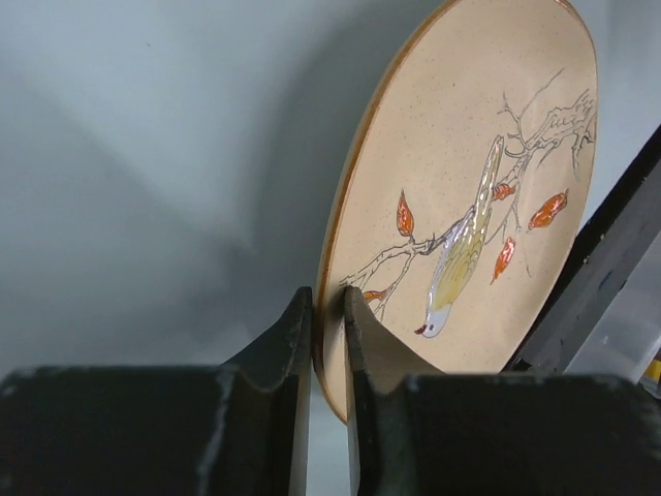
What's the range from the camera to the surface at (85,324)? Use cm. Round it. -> 11 cm
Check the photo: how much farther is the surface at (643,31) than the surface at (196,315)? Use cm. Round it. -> 13 cm
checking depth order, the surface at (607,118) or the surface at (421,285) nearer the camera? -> The surface at (421,285)
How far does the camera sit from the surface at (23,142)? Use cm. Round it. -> 9 cm
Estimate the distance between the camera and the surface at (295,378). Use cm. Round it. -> 8 cm
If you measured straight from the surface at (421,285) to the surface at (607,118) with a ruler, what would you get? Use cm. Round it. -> 20 cm
